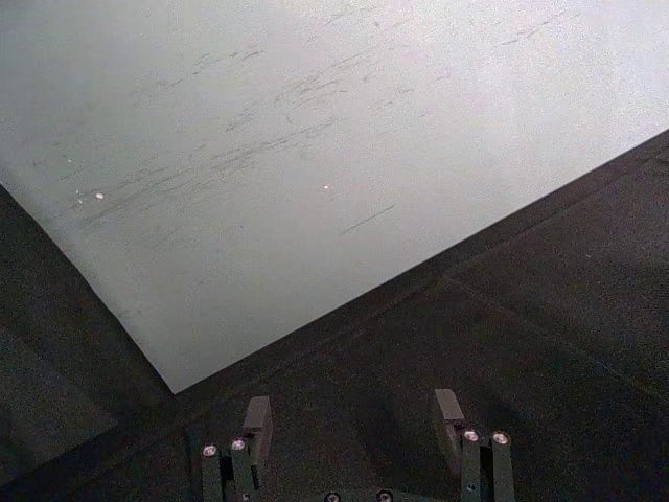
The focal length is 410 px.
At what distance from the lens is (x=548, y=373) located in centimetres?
29.3

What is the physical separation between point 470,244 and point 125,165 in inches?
19.38

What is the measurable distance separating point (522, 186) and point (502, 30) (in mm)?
305

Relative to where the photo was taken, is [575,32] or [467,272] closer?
[467,272]

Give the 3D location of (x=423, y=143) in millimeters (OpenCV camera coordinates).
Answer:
(160, -184, 751)

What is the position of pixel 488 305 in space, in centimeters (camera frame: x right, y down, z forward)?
(13.6, 5.4, 36.7)

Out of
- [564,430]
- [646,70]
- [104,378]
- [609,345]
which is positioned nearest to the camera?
[564,430]

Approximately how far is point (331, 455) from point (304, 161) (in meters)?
0.491

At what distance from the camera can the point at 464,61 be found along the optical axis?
0.729 m

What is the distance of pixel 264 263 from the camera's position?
0.715 m

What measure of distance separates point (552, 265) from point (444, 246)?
452 mm

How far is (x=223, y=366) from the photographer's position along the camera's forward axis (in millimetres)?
745

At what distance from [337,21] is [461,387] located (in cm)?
56.9

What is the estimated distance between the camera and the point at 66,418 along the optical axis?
1.829 ft

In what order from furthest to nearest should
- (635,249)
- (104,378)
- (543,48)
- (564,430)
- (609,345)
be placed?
(543,48), (104,378), (635,249), (609,345), (564,430)

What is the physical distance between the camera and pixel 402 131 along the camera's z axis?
73.0cm

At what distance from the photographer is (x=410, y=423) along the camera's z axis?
0.294m

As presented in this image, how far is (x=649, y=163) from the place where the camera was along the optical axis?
0.466 m

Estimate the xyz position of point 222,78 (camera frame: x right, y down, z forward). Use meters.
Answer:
(-0.169, -0.245, 0.607)

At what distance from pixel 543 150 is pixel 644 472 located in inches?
29.43

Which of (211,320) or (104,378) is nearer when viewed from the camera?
(104,378)

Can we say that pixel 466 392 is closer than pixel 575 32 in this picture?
Yes

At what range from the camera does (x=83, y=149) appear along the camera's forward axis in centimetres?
57.5
